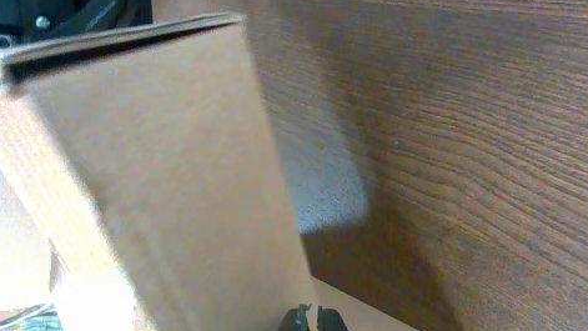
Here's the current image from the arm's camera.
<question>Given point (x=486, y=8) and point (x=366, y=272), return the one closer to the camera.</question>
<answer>point (x=486, y=8)</answer>
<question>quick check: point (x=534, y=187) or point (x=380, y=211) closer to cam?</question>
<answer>point (x=534, y=187)</answer>
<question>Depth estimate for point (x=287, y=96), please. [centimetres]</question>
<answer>about 31.5 cm</answer>
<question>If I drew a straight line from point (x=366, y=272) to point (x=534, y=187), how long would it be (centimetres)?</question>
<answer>about 11.3 cm</answer>
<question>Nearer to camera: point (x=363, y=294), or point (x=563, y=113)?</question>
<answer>point (x=563, y=113)</answer>
